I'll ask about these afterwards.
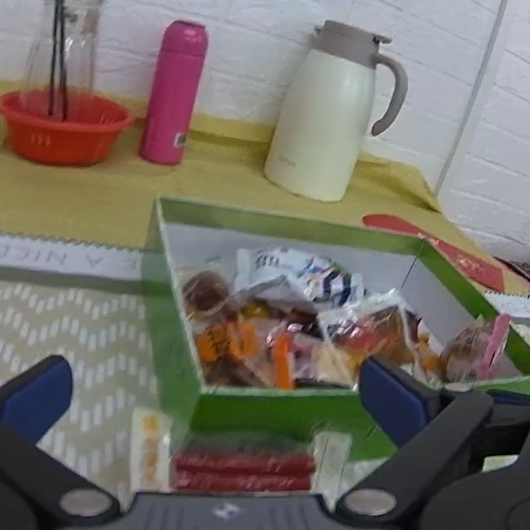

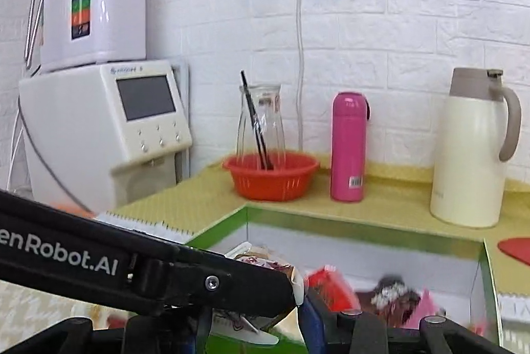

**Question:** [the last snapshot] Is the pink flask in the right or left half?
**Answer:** Right.

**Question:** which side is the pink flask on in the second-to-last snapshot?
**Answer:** Left.

